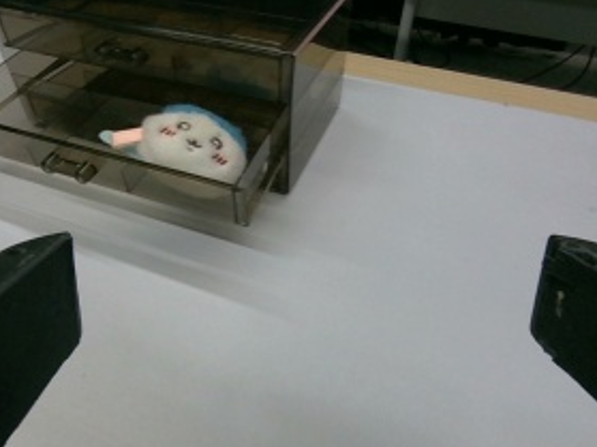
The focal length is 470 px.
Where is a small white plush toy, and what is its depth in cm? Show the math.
Location: (191, 142)
Edge pixels: (142, 126), (245, 153)
Apparent size = sqrt((245 - 142)^2 + (153 - 126)^2) = 106 px
Physical size ≈ 6.1 cm
Distance from the camera = focal length * physical size / apparent size = 470 * 6.1 / 106 = 27.0 cm
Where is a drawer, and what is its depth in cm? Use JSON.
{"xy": [31, 116], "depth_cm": 35.4}
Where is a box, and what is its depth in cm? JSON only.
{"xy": [131, 37], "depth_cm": 29.2}
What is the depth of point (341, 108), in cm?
41.1
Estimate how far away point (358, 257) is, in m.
0.286
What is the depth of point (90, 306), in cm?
26.1
